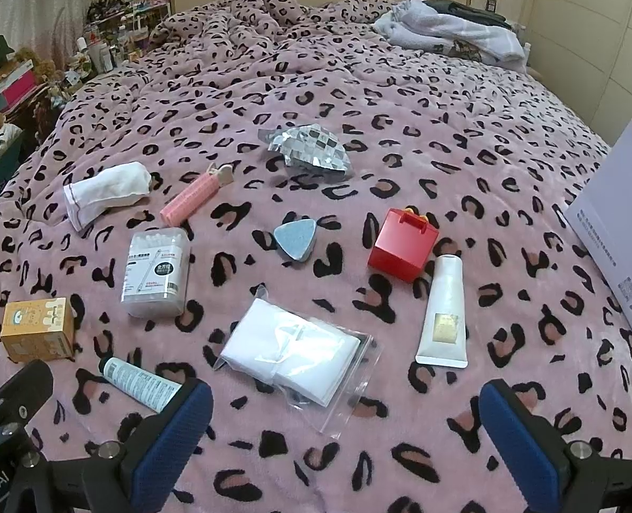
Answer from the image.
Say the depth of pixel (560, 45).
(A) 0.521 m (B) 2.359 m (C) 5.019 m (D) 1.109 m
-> (D)
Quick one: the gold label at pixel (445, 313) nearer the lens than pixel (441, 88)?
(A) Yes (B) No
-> (A)
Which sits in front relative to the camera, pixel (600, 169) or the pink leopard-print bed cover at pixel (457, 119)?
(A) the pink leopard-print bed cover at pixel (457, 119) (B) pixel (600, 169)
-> (B)
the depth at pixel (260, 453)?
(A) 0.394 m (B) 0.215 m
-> (B)
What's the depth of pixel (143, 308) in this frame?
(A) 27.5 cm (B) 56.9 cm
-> (A)
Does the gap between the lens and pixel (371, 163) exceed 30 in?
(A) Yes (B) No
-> (B)
